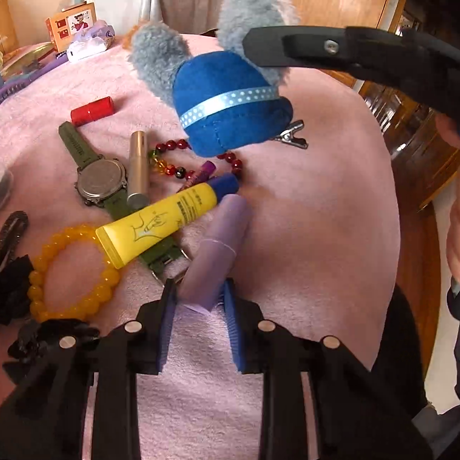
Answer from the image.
> Would the mauve tube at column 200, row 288 be too wide for fingers opened to 0.01 meters?
yes
> Which horizontal direction does the watch take toward the mauve tube in this image, right or left?
right
> which direction in depth does the watch travel to get to the mauve tube: farther from the camera or closer to it?
closer
> As the frame is displayed, does the mauve tube sit down or up from the watch?
down
